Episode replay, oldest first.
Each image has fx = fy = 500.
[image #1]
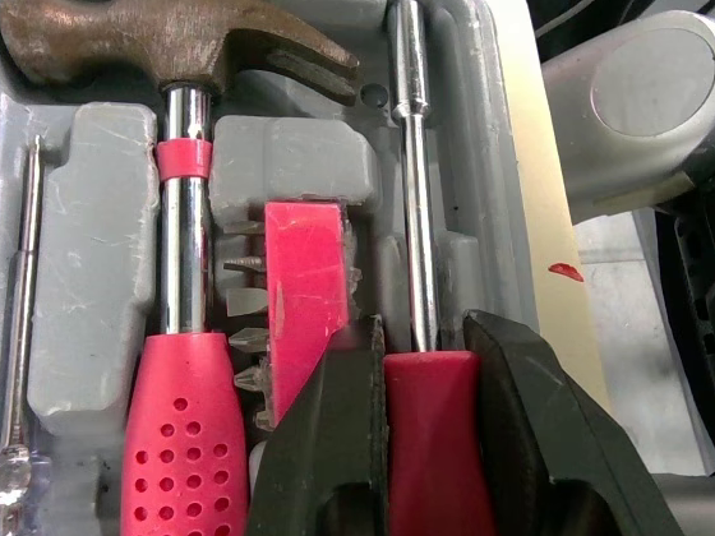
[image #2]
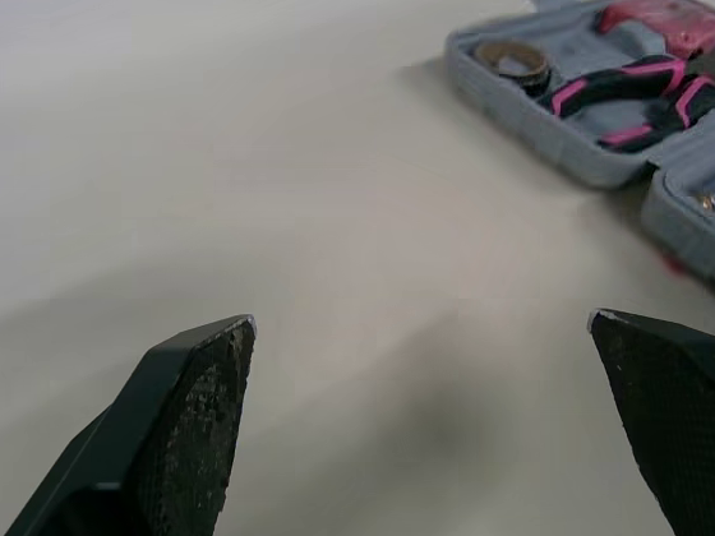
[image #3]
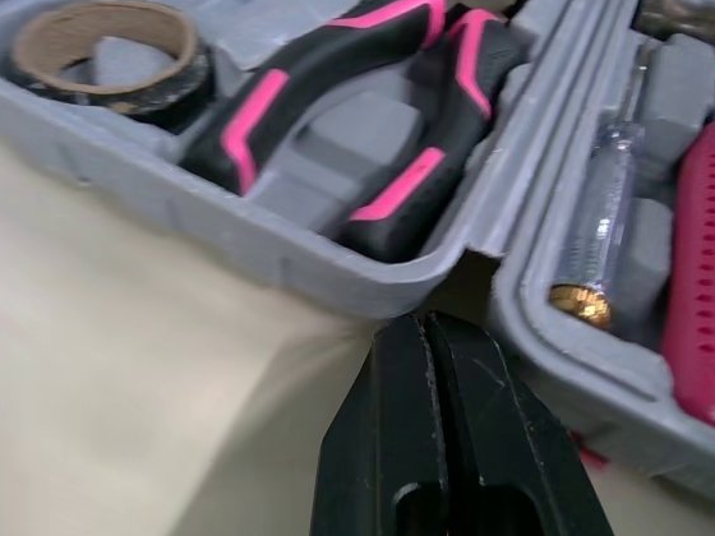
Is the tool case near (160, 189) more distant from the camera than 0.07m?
yes
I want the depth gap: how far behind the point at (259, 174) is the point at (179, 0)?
about 0.03m
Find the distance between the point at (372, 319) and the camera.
about 0.10m
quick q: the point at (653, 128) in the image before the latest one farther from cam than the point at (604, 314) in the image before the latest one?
yes
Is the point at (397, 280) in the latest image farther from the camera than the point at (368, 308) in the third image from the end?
no
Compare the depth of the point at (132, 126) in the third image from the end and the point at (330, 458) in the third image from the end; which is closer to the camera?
the point at (330, 458) in the third image from the end
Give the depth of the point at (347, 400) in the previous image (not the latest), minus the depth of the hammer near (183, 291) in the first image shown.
0.04m
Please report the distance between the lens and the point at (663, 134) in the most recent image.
about 0.13m
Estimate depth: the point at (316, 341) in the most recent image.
about 0.09m
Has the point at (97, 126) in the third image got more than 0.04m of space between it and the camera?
yes
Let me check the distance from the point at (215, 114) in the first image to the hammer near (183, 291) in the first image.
about 0.05m
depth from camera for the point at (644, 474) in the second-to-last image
about 0.08m
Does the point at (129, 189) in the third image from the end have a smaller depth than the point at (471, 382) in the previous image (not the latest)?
yes
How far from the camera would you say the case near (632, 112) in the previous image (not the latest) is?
about 0.23m
